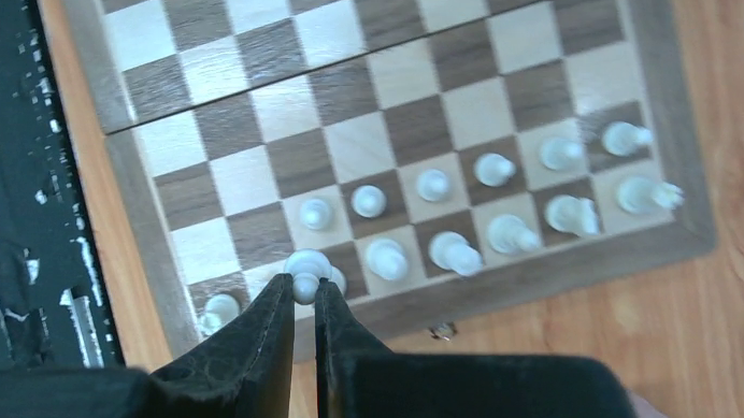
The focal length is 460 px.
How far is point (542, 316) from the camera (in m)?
0.262
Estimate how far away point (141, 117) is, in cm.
23.9
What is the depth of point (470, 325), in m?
0.265
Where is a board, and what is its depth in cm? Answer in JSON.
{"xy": [534, 60], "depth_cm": 22.5}
